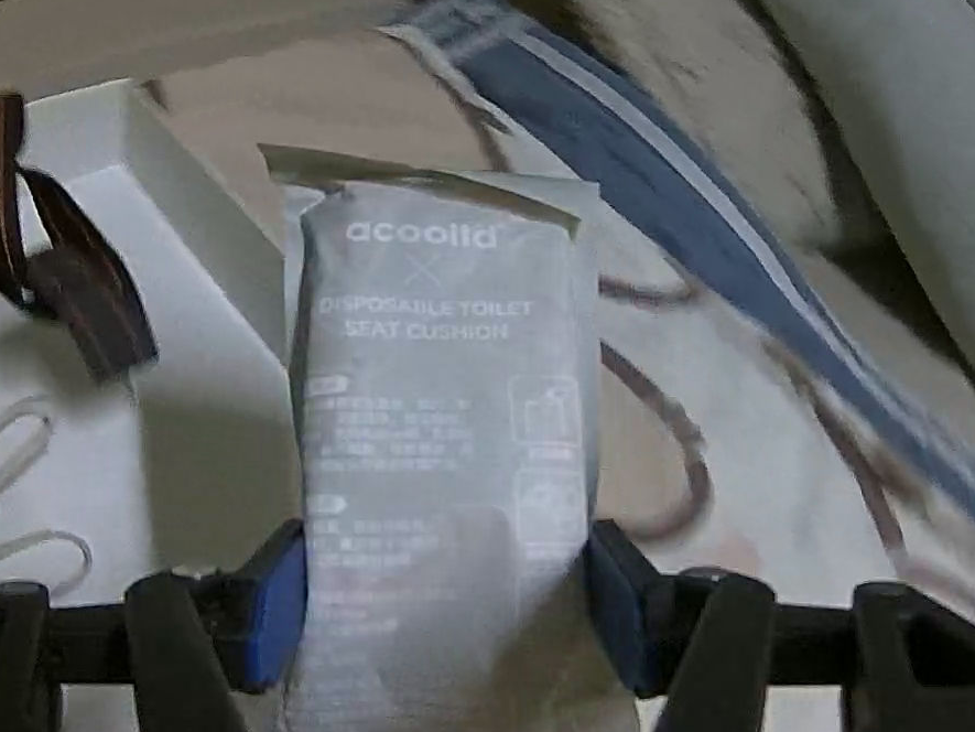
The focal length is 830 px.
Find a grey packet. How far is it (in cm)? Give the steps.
Pixel: (441, 303)
Edges: (302, 457), (595, 445)
Apparent size = √((595 − 302)² + (457 − 445)²) = 293 px
True size ≈ 4.9 cm
Depth = focal length × true size / apparent size = 830 × 4.9 / 293 = 13.9 cm
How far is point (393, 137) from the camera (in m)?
0.447
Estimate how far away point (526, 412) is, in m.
0.136
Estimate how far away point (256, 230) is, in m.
0.326
